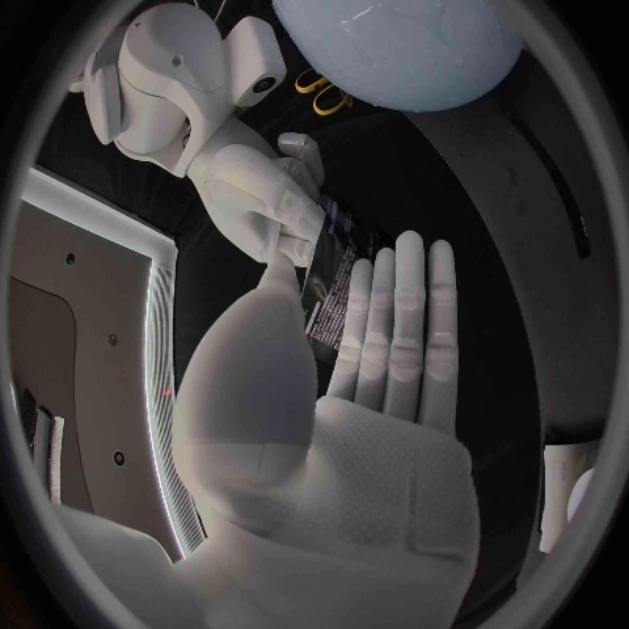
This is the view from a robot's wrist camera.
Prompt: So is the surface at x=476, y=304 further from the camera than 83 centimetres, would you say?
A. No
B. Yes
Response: A

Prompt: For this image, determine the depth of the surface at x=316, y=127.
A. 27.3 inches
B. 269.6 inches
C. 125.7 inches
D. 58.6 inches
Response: A

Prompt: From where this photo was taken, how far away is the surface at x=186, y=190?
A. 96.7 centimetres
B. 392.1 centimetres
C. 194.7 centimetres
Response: A

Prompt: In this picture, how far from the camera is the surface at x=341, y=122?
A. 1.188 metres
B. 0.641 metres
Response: B

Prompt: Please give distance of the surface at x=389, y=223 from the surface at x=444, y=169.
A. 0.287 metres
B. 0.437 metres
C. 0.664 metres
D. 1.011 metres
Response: A

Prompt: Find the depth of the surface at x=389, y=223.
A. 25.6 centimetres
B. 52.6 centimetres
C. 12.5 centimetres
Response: B

